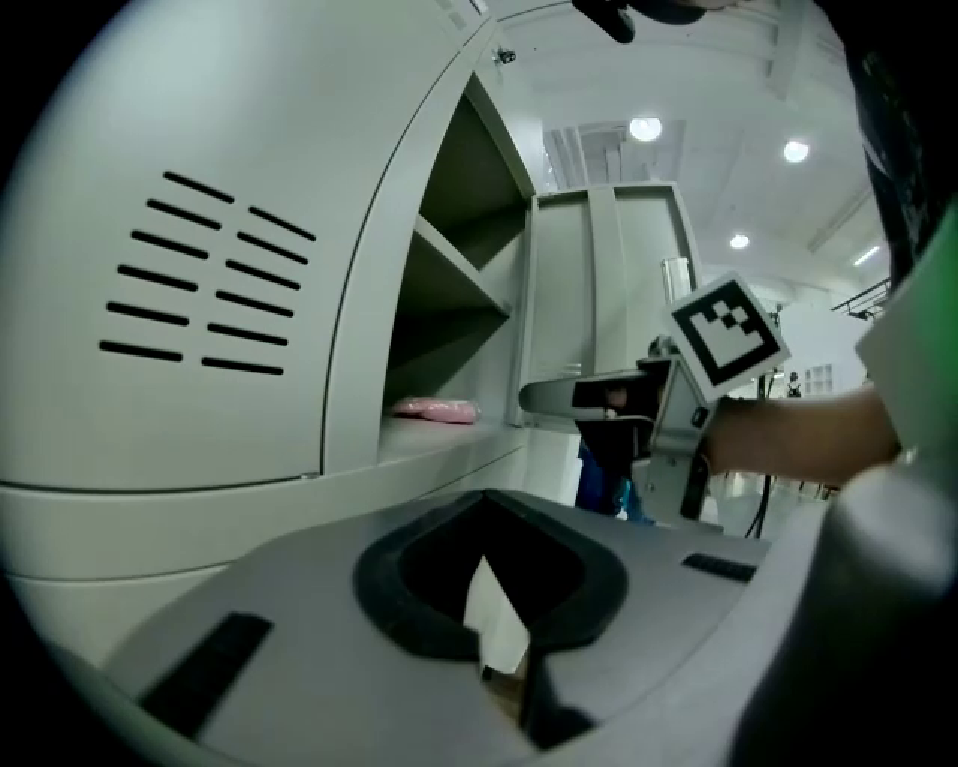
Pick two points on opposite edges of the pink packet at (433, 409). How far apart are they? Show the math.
Real size ≈ 11.8 cm
Edges: (393, 406), (476, 414)
Apparent size = √((476 - 393)² + (414 - 406)²) = 83 px
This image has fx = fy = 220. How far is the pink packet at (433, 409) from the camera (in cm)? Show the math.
Distance = focal length · real size / apparent size = 220 · 11.8 / 83 = 31.3 cm
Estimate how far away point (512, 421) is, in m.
0.342
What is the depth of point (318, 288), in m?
0.078
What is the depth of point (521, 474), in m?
0.345
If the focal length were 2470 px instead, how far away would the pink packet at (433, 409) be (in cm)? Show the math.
Distance = focal length · real size / apparent size = 2470 · 11.8 / 83 = 351.2 cm
